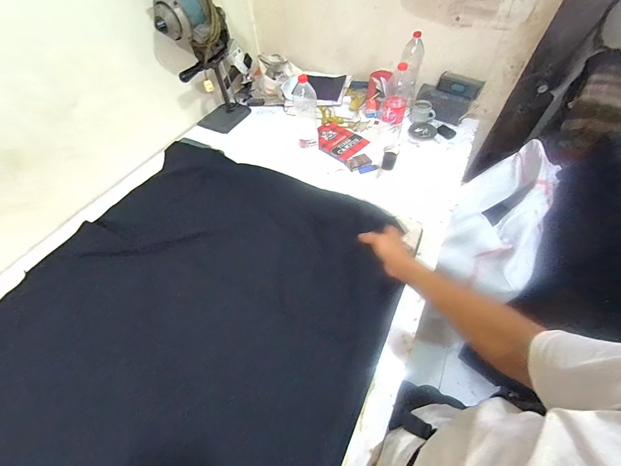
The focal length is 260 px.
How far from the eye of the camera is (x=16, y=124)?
750 millimetres

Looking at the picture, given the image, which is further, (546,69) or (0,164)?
(546,69)

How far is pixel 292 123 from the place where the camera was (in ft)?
3.867

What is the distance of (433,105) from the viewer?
1.189 meters

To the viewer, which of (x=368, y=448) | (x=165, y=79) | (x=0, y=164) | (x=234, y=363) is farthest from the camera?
(x=165, y=79)

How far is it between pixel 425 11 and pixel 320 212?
3.185 feet

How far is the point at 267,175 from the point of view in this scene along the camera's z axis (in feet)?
3.039

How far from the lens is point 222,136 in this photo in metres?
1.243

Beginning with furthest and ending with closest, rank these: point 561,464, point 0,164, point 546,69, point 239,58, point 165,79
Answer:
1. point 546,69
2. point 239,58
3. point 165,79
4. point 0,164
5. point 561,464

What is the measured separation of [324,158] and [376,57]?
623mm

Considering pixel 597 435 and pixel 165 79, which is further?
pixel 165 79

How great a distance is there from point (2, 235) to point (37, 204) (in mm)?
131

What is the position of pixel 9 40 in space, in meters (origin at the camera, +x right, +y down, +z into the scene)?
(-0.802, -0.515, 0.704)

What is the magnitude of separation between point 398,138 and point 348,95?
38.4 cm

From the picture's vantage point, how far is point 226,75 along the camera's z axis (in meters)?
1.290

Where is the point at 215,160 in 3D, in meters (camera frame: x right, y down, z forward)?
(-0.349, -0.266, 0.968)

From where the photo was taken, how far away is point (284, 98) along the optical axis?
1.298m

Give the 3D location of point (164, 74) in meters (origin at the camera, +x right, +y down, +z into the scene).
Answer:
(-0.595, -0.644, 1.072)

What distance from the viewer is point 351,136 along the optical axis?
3.814 ft

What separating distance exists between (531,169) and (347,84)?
36.02 inches

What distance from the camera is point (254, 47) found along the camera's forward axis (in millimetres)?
1465

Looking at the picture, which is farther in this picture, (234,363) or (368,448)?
(234,363)

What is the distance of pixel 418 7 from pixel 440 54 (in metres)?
0.206
